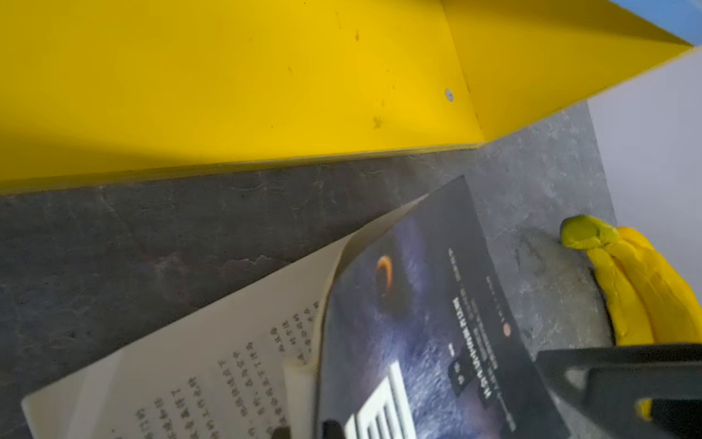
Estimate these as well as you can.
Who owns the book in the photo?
I can't tell from the photo who owns the book.
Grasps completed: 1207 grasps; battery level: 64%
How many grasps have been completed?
1207 grasps have been completed.
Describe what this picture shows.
A partly open book with a dark cover lies on a grey surface beneath a yellow panelled object, with a yellow banana-like item off to the right and a dark gripper part at the edge.
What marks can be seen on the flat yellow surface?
It has a few small dark specks and smudges.
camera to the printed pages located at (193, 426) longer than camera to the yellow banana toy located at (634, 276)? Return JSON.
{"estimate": false}
